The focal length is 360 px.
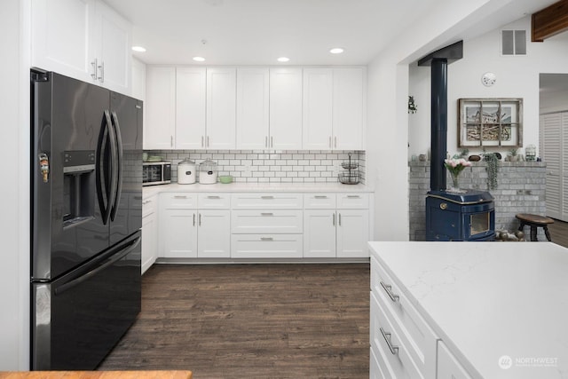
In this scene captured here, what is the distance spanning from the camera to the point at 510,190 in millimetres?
4641

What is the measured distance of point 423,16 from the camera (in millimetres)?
2871

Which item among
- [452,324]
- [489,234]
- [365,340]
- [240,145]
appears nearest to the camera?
[452,324]

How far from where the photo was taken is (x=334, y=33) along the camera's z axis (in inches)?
131

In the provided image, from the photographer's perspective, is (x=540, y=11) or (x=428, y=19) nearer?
(x=428, y=19)

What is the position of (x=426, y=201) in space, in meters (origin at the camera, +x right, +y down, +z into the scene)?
(1.54, 0.13, 3.88)

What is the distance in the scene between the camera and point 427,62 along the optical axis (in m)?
3.94

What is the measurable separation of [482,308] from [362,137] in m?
3.73

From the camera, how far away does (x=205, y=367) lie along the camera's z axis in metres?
2.18

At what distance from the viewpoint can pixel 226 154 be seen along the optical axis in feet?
16.0

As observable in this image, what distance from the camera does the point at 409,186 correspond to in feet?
14.4

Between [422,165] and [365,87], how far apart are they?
1196mm

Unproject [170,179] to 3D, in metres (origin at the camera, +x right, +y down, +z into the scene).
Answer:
(-1.51, -0.13, 4.80)

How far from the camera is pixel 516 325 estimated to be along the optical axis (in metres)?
0.87

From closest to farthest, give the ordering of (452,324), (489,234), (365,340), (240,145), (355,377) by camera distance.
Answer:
(452,324) < (355,377) < (365,340) < (489,234) < (240,145)

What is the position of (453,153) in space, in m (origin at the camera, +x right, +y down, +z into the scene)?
(2.18, -0.47, 4.60)

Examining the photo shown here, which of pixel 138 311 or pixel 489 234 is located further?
pixel 489 234

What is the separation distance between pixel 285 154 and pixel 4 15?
3.54m

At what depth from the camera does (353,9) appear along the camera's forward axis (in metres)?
2.80

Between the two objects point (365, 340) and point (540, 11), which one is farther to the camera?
point (540, 11)

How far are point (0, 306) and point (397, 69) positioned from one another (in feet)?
11.6

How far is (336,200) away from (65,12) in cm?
310

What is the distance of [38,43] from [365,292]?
3056mm
